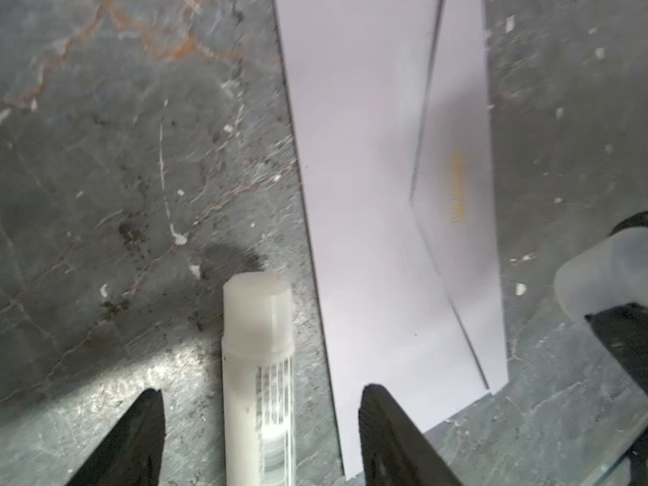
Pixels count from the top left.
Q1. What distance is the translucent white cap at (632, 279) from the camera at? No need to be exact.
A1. Maybe 0.11 m.

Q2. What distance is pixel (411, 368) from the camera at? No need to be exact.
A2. Maybe 0.19 m.

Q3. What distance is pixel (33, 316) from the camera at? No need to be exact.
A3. Maybe 0.10 m.

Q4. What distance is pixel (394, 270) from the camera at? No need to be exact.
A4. Maybe 0.17 m.

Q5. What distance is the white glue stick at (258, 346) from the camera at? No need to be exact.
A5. Maybe 0.12 m.

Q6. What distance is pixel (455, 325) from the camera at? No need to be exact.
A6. Maybe 0.20 m.

